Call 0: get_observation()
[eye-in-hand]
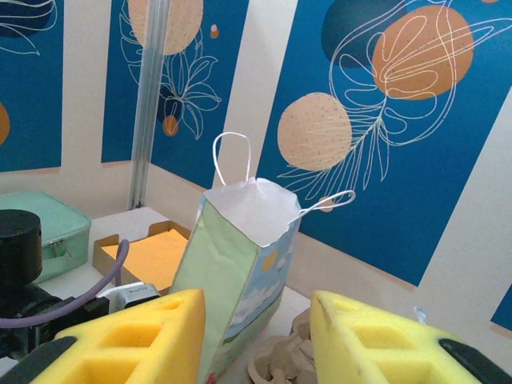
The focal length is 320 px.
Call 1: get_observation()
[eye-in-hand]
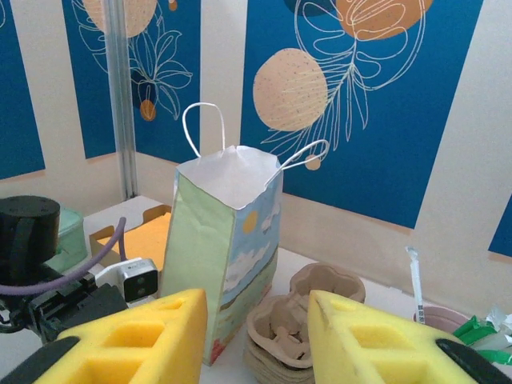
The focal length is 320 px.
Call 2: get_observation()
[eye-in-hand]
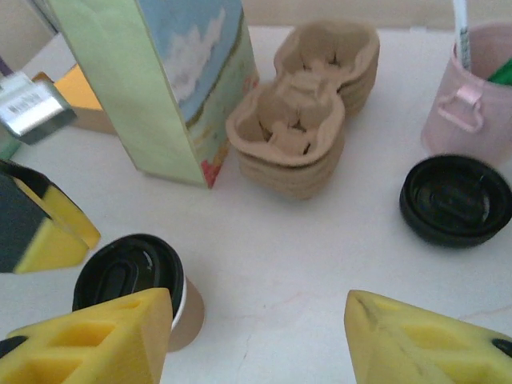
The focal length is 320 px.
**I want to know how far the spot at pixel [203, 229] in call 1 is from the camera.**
Along the camera's viewing axis, the spot at pixel [203, 229] in call 1 is 38.6 cm out.

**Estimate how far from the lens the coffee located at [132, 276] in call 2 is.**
The coffee located at [132, 276] in call 2 has a depth from the camera of 23.5 cm.

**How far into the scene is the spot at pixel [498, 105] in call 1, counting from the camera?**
Measured from the camera, the spot at pixel [498, 105] in call 1 is 49.7 cm away.

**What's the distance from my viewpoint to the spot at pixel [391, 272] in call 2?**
Measured from the camera, the spot at pixel [391, 272] in call 2 is 30.4 cm away.

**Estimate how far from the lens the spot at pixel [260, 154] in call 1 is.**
The camera is separated from the spot at pixel [260, 154] in call 1 by 54.6 cm.

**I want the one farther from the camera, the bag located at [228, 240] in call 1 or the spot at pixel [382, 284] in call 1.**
Of the two, the bag located at [228, 240] in call 1 and the spot at pixel [382, 284] in call 1, the farther is the spot at pixel [382, 284] in call 1.

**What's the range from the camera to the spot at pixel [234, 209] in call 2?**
The estimated depth of the spot at pixel [234, 209] in call 2 from the camera is 37.7 cm.

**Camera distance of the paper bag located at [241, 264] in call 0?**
The distance from the camera to the paper bag located at [241, 264] in call 0 is 36.6 cm.

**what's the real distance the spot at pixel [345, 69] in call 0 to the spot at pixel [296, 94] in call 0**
Measured in 3D, the distance from the spot at pixel [345, 69] in call 0 to the spot at pixel [296, 94] in call 0 is 11.6 cm.

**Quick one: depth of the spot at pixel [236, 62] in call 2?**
The spot at pixel [236, 62] in call 2 appears at a camera distance of 34.7 cm.

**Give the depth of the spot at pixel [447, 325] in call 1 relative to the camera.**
In camera coordinates, the spot at pixel [447, 325] in call 1 has a depth of 43.7 cm.

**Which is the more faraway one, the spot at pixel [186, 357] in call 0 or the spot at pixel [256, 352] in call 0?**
Ranking the spot at pixel [186, 357] in call 0 and the spot at pixel [256, 352] in call 0 by depth, the farther comes out as the spot at pixel [256, 352] in call 0.

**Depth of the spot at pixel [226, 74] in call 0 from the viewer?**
The z-distance from the camera to the spot at pixel [226, 74] in call 0 is 78.2 cm.

